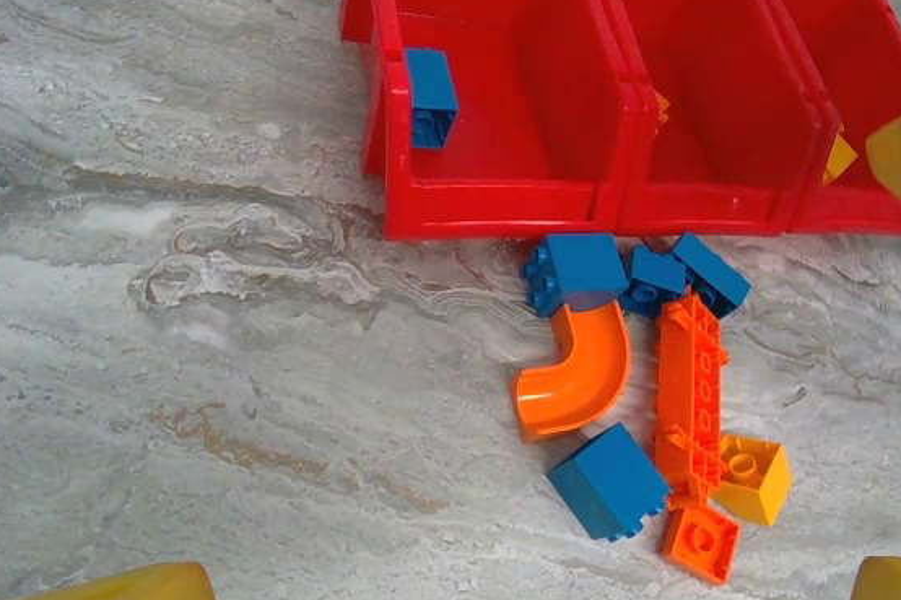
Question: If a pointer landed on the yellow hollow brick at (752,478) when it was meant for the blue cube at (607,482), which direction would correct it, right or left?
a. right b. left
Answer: b.

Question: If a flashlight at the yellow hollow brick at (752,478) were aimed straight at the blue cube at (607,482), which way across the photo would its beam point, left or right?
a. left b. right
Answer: a.

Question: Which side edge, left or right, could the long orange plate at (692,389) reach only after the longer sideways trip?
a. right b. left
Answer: b.

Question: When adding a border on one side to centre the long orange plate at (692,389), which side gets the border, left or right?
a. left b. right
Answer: b.

